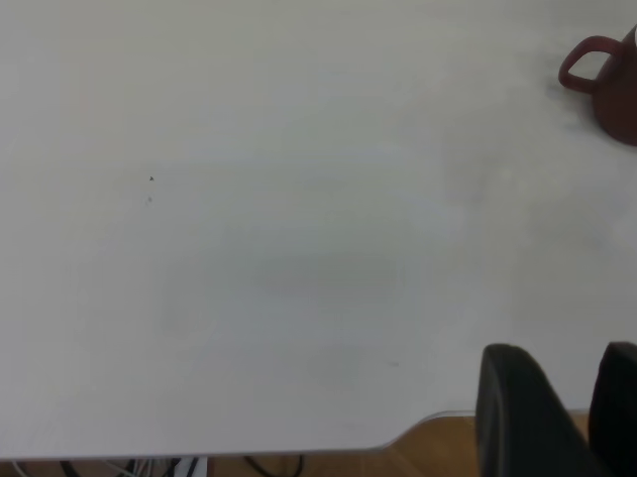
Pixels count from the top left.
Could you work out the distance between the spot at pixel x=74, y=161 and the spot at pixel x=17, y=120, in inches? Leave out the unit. 3.1
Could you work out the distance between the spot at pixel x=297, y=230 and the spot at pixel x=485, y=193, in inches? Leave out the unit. 6.7
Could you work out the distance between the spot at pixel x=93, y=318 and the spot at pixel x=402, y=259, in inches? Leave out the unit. 10.2
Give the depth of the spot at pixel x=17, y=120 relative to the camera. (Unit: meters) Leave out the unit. 0.598
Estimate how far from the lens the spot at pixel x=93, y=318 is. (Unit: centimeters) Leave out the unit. 50.6
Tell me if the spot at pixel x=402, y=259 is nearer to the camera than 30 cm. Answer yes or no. No.
